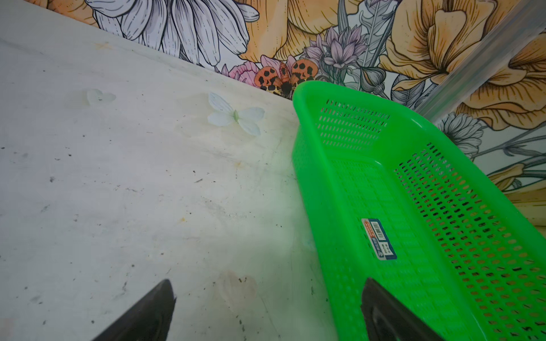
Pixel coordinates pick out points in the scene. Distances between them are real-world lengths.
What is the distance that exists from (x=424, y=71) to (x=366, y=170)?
0.242 m

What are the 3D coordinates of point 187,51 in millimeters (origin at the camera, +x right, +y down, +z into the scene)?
(-168, -248, 399)

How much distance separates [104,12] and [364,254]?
55.9 cm

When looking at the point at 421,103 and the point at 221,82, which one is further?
the point at 421,103

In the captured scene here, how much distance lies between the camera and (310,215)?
0.758ft

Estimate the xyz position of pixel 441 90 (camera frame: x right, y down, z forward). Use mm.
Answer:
(361, -171, 396)

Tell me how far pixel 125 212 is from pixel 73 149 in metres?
0.096

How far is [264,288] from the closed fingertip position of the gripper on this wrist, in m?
0.102

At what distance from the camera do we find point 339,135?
12.71 inches

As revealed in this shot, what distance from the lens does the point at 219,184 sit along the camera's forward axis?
0.236 m

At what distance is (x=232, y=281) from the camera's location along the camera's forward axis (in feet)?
0.591

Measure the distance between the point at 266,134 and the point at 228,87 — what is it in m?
0.128

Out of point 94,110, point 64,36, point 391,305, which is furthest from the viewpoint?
point 64,36

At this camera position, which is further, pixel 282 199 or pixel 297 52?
pixel 297 52

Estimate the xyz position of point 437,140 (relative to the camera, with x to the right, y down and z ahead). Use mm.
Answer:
(266, -55, 299)

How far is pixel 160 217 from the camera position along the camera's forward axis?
0.193 m

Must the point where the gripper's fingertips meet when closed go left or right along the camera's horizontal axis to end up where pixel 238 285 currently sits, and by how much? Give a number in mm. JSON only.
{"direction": "left", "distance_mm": 28}

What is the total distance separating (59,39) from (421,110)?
686 mm

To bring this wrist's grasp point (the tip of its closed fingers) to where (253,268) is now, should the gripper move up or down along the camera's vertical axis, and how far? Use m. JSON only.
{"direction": "down", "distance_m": 0.034}

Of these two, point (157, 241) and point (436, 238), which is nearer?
point (157, 241)

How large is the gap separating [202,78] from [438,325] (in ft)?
1.565

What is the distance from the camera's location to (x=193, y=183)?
226mm

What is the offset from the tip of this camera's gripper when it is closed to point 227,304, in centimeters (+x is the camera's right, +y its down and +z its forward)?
(-3.6, 5.3, 7.3)

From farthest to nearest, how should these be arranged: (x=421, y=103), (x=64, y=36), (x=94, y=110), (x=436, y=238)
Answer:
1. (x=421, y=103)
2. (x=64, y=36)
3. (x=436, y=238)
4. (x=94, y=110)

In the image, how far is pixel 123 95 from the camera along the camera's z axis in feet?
0.891

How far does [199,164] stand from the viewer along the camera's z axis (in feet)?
0.803

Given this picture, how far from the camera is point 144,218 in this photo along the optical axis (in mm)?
188
